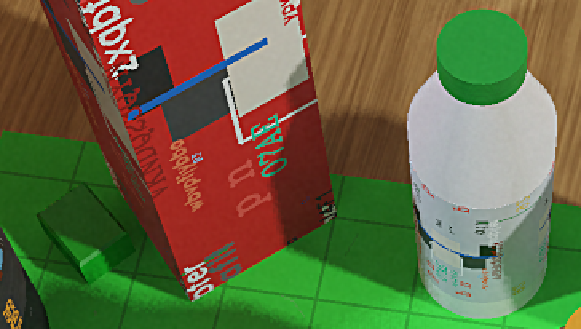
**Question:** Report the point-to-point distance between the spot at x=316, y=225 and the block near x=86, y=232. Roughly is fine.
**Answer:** 0.10 m

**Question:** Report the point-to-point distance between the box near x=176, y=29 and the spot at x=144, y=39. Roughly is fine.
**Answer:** 0.01 m

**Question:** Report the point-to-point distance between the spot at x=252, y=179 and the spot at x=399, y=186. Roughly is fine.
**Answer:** 0.09 m

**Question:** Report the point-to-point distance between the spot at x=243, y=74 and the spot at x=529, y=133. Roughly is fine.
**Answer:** 0.10 m

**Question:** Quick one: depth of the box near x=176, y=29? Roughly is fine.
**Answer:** 0.51 m

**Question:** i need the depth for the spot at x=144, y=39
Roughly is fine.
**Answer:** 0.51 m

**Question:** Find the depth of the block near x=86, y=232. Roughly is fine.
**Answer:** 0.65 m

